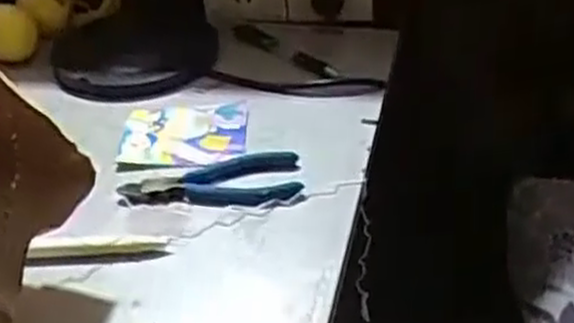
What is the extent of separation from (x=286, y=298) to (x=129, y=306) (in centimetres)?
9.5

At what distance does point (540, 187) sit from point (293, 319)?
36.2 centimetres

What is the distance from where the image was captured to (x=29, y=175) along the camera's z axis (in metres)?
0.48

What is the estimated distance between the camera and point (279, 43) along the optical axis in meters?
0.75

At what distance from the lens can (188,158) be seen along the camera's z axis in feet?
2.00

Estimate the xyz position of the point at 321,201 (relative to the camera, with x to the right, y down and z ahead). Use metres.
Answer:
(0.025, 0.029, 0.560)

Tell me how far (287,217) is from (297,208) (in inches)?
0.43

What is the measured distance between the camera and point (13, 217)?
476mm

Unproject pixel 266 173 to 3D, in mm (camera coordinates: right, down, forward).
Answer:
(-14, 9, 576)

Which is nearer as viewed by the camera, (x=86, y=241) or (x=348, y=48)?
(x=86, y=241)

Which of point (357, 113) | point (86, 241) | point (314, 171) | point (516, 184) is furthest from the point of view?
point (516, 184)

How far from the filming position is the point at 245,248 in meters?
0.52

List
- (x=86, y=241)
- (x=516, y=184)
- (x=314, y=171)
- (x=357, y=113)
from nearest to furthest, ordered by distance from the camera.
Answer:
(x=86, y=241), (x=314, y=171), (x=357, y=113), (x=516, y=184)

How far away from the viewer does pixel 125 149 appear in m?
0.62

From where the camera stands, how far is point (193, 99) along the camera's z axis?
684 millimetres

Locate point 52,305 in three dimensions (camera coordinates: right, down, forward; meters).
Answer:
(-0.141, 0.087, 0.481)

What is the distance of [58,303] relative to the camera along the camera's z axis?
19.00 inches

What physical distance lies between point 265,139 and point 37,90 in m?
0.22

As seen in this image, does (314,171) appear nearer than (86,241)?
No

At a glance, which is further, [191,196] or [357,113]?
[357,113]

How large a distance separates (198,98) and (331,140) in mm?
131

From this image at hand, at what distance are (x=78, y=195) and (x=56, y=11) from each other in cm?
37.0

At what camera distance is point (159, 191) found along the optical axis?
56.8cm
